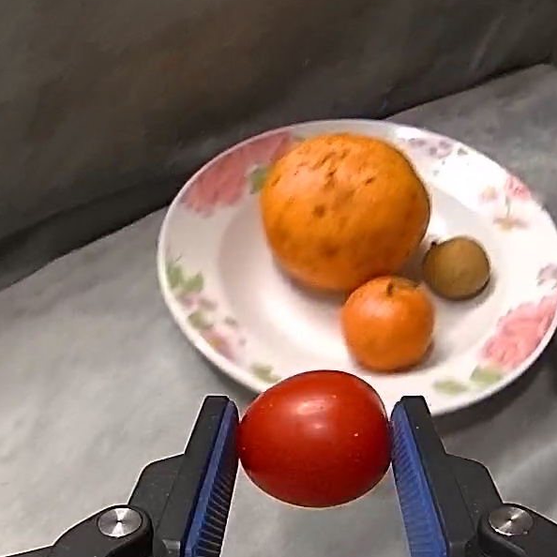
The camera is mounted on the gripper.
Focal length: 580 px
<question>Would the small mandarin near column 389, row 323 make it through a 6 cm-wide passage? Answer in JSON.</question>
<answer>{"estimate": true}</answer>
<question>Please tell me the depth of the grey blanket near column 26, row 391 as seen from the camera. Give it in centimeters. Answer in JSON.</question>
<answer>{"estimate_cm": 21.9}</answer>
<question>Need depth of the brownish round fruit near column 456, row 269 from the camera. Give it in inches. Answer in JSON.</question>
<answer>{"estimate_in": 9.7}</answer>
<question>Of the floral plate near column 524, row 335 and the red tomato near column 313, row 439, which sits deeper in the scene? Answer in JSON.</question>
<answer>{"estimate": "floral plate"}</answer>
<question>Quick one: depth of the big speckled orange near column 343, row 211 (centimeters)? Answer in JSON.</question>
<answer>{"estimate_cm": 22.4}</answer>
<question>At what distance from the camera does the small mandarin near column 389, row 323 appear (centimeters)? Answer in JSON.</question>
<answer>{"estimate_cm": 21.4}</answer>
